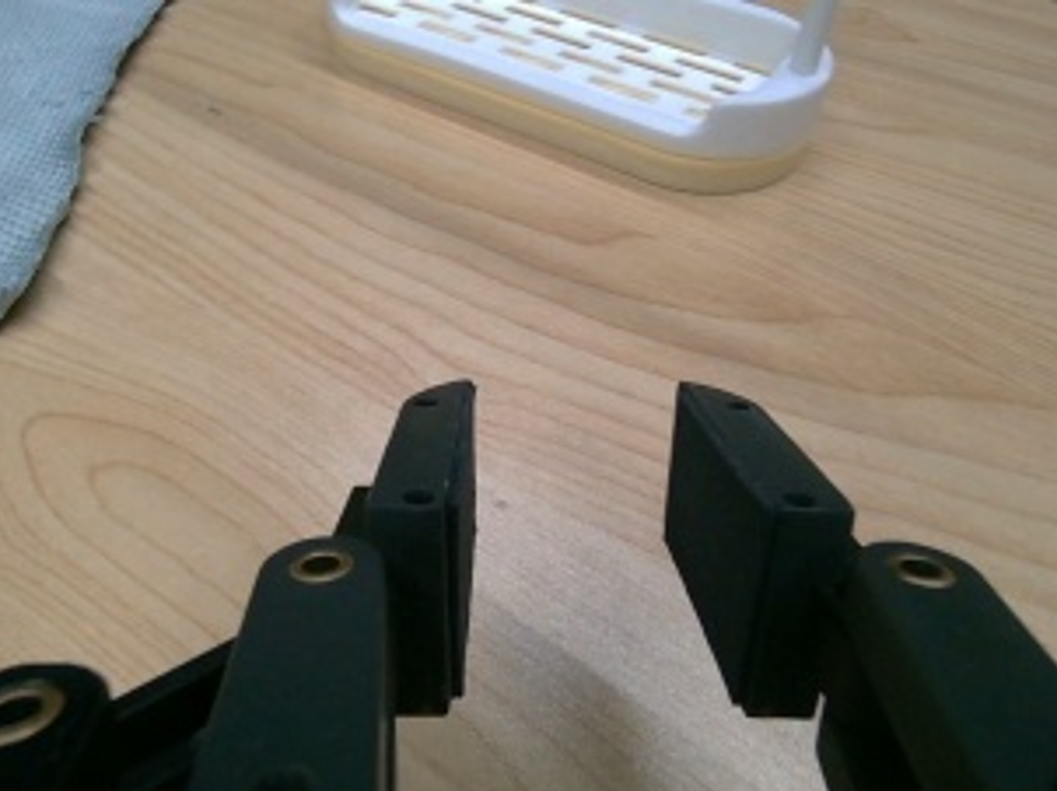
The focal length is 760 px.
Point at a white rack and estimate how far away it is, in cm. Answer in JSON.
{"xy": [593, 82], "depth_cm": 22.1}
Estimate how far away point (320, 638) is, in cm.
6.0
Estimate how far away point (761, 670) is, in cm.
7.8
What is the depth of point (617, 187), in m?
0.211
